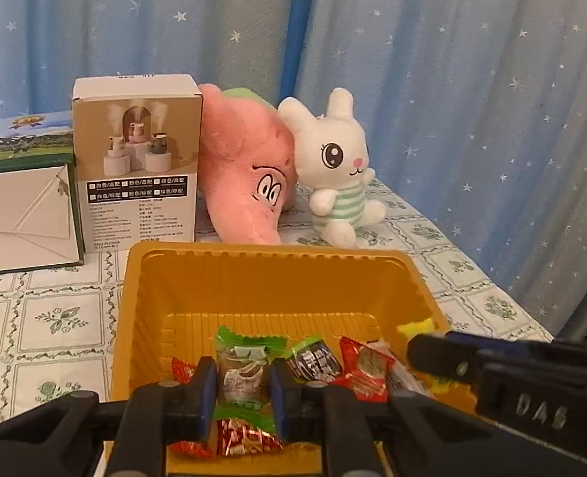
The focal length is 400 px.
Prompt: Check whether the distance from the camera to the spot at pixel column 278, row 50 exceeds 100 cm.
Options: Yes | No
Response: No

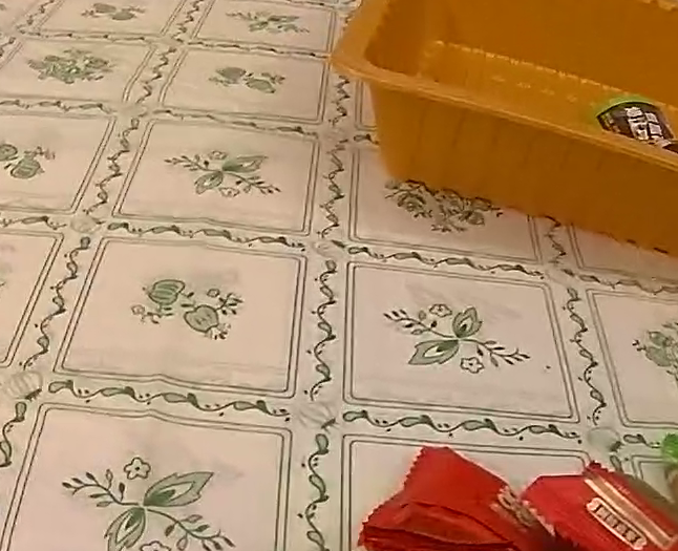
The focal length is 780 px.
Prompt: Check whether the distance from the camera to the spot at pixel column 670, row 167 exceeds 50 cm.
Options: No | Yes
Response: No

